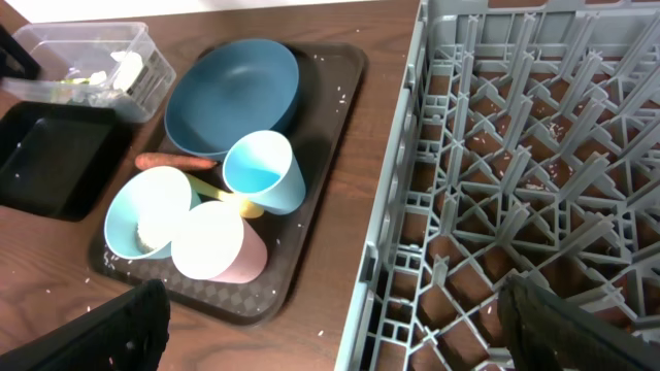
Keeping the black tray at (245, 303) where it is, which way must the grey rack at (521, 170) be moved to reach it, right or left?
left

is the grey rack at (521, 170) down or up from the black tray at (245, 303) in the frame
up

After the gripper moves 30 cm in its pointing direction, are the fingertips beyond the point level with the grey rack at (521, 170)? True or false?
true

